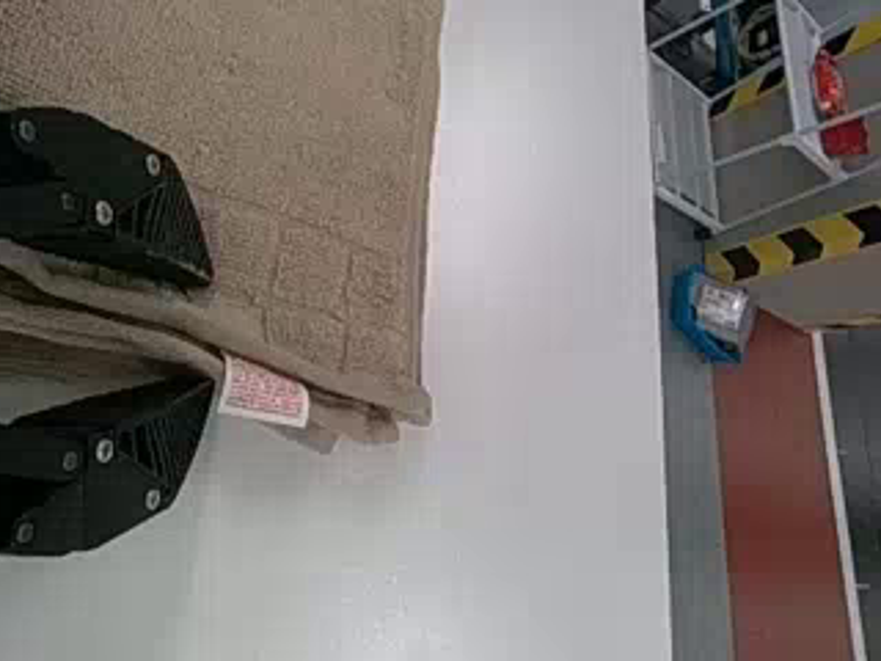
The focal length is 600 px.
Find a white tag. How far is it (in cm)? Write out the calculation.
Location: (265, 392)
Opposite edges: (223, 384), (309, 404)
Span in pixels = √((309 - 223)² + (404 - 384)²) = 88 px
Physical span ≈ 3.0 cm
Distance = focal length · physical span / span in pixels = 600 · 3.0 / 88 = 20.5 cm
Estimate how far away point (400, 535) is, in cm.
23.8
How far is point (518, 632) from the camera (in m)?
0.262
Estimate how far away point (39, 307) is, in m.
0.162
